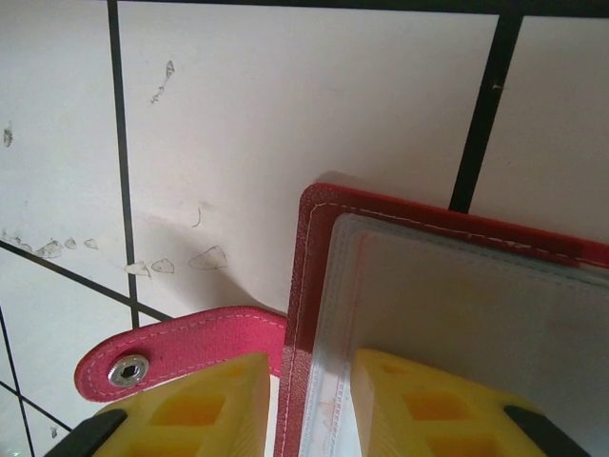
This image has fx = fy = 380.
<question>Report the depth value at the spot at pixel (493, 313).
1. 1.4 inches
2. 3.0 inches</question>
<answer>2.</answer>
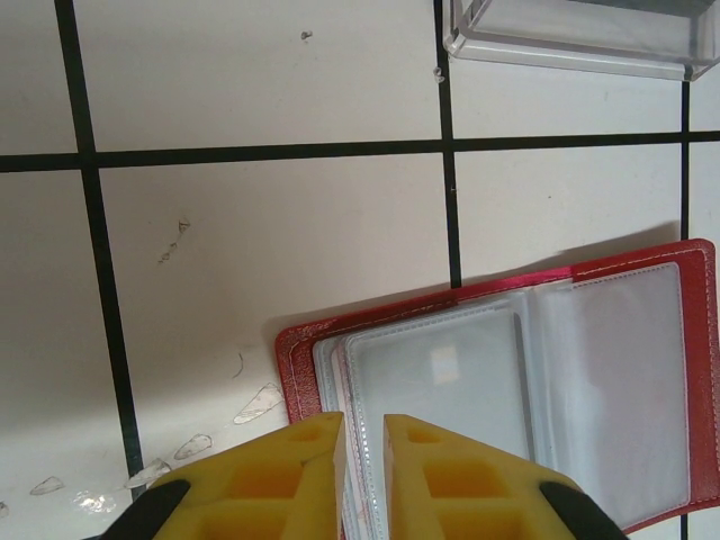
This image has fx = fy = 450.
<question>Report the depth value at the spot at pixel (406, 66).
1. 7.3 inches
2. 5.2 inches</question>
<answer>2.</answer>
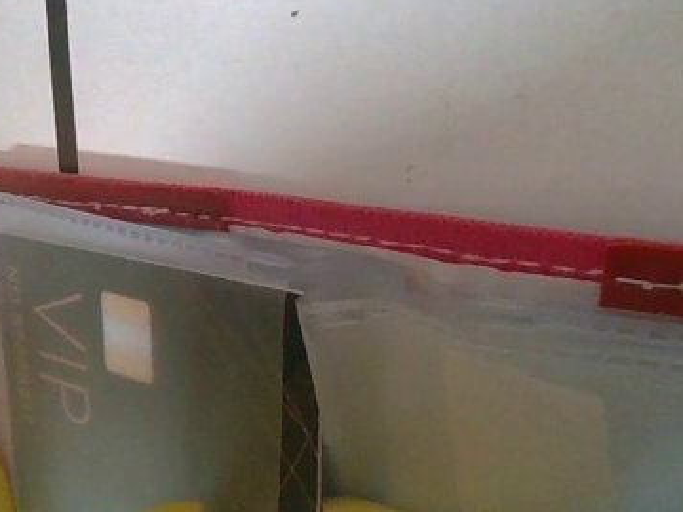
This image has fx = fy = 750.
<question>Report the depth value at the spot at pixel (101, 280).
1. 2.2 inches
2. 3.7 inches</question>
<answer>2.</answer>
